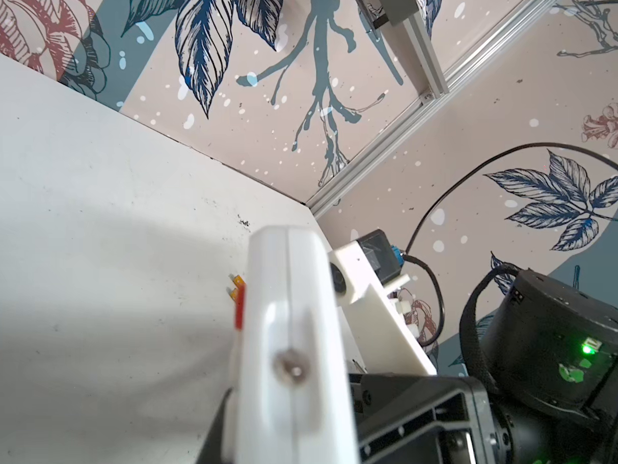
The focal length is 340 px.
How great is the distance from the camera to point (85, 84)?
0.445 metres

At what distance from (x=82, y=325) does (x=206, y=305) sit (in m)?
0.138

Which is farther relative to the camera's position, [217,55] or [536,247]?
[536,247]

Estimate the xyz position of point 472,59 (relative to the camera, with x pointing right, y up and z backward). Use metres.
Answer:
(0.367, 0.367, -0.797)

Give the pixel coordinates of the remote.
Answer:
(290, 358)

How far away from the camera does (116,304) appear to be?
0.286 metres

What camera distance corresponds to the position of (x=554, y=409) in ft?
0.699

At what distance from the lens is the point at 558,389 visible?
8.23 inches

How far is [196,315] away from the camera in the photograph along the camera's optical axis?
35.6cm

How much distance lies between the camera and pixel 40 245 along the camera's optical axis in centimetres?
25.9

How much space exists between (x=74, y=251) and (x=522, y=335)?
333 mm

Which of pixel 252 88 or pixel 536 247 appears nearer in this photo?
pixel 252 88

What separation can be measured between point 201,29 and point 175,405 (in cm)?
46.5

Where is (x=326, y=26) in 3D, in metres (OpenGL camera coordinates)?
(0.029, 0.337, -0.586)

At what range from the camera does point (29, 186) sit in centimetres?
27.8

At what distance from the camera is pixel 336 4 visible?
22.24 inches

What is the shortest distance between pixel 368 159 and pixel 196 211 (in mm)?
547

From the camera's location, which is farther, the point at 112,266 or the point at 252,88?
the point at 252,88
